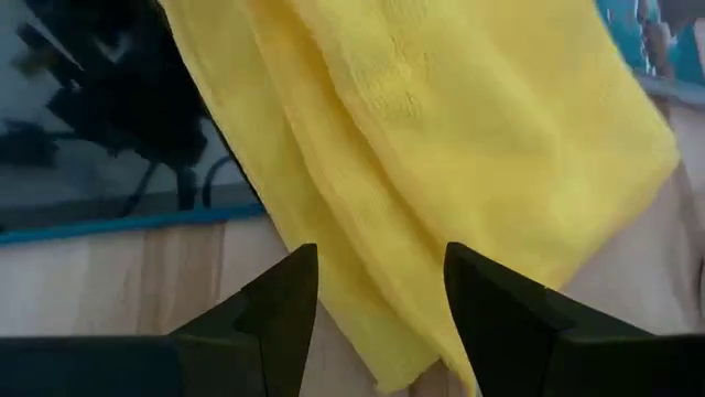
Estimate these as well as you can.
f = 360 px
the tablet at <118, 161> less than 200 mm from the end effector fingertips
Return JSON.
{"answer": true}

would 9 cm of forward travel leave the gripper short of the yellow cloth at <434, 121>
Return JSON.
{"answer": false}

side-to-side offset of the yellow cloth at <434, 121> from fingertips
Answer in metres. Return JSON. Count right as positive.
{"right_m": 0.022}

